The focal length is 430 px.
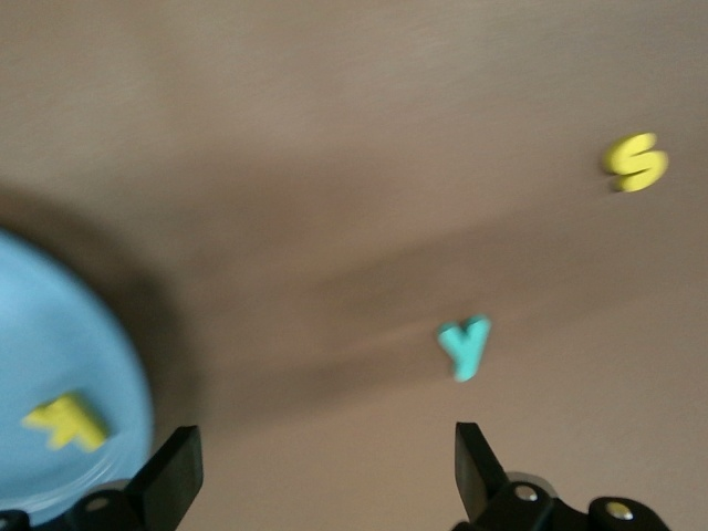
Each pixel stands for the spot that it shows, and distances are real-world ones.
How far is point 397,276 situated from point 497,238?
2.02 inches

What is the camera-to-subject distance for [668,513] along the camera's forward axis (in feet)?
0.921

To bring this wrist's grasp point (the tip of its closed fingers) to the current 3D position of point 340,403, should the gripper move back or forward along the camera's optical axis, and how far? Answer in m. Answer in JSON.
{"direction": "forward", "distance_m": 0.068}

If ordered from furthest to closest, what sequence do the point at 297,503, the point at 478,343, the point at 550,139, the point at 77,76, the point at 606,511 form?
the point at 297,503 > the point at 478,343 > the point at 550,139 > the point at 77,76 > the point at 606,511

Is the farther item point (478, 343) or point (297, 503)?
point (297, 503)

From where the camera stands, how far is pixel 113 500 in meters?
0.104

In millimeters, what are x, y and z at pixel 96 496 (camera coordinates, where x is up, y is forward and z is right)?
(-55, 104, -64)

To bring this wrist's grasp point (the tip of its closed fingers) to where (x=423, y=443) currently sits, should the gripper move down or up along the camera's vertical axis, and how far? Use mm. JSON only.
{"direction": "down", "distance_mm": 37}

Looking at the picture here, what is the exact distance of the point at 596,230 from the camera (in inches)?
8.21

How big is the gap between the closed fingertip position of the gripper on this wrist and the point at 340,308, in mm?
65

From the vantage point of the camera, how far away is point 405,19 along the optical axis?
171 millimetres

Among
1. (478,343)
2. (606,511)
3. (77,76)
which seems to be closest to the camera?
(606,511)

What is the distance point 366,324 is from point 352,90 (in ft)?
0.361

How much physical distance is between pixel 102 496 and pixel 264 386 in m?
0.122

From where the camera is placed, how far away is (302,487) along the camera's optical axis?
0.251 metres

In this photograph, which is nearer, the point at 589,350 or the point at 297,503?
the point at 589,350

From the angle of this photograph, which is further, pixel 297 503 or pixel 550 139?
pixel 297 503

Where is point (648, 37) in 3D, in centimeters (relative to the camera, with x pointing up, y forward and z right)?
(9.9, 18.0, 12.3)

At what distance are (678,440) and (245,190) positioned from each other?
0.291m

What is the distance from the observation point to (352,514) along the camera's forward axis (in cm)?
26.1

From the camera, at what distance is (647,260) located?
216 mm

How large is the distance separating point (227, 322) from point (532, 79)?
0.585 feet

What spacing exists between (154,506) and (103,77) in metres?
0.159

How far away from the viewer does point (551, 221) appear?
206mm

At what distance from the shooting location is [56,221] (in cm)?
18.8

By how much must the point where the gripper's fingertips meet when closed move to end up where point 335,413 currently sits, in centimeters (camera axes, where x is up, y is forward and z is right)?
(-1.6, 7.0, -0.2)

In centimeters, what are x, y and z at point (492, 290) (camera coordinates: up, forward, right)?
(-1.0, 21.6, 6.8)
